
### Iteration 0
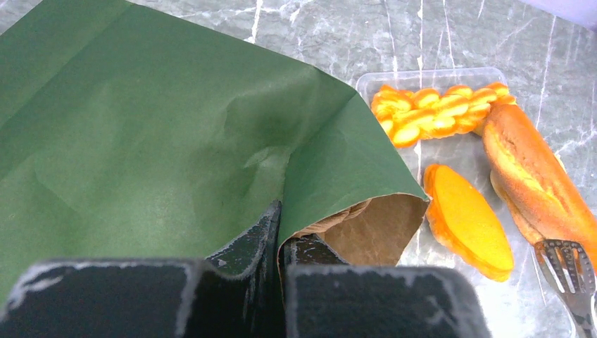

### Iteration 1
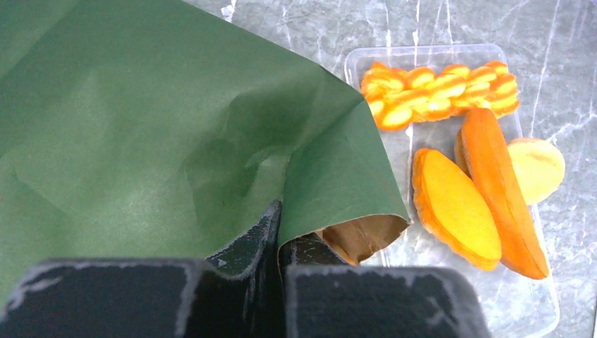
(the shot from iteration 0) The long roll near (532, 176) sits 33.4 centimeters from the camera.
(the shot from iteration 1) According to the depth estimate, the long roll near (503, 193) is 31.7 centimeters from the camera.
